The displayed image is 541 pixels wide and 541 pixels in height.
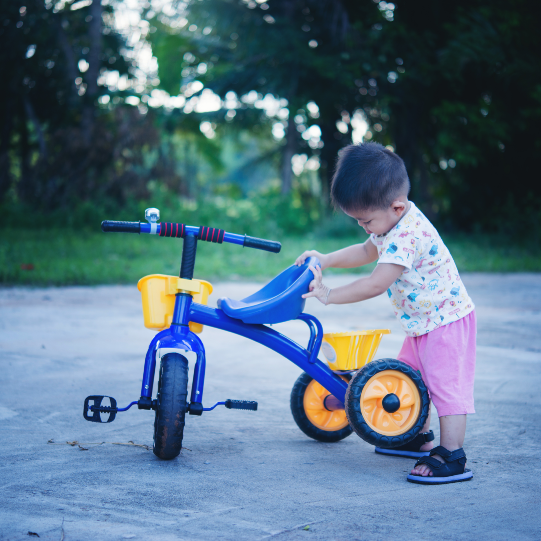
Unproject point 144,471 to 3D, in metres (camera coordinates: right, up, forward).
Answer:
(-0.44, -0.70, 2.07)

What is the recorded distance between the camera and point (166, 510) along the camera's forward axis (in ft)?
5.80

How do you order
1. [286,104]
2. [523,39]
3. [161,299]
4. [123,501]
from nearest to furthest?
[123,501], [161,299], [523,39], [286,104]

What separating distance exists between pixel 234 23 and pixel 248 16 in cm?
36

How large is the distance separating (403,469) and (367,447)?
0.91ft

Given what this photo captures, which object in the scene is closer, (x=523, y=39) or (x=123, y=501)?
(x=123, y=501)

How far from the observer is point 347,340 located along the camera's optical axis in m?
2.26

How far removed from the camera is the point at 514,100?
12.8m

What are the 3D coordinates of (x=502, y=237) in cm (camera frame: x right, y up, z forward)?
(479, 69, 1230)

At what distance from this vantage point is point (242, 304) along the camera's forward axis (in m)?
2.22

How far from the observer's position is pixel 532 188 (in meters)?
13.4

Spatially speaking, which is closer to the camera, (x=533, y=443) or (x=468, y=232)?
(x=533, y=443)

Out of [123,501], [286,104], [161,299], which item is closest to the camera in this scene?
[123,501]

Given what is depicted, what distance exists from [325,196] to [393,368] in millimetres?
13338

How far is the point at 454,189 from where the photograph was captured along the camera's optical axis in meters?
14.5

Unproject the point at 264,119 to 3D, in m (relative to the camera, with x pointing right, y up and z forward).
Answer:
(-0.16, 3.95, 15.62)

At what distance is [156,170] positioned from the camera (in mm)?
14664

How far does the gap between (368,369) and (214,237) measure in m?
0.73

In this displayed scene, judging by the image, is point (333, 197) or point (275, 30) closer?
point (333, 197)

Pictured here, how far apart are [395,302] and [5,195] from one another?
14.5 meters

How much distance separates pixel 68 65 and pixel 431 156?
945 centimetres

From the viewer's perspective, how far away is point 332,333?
225cm

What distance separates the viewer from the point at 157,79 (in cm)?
1623
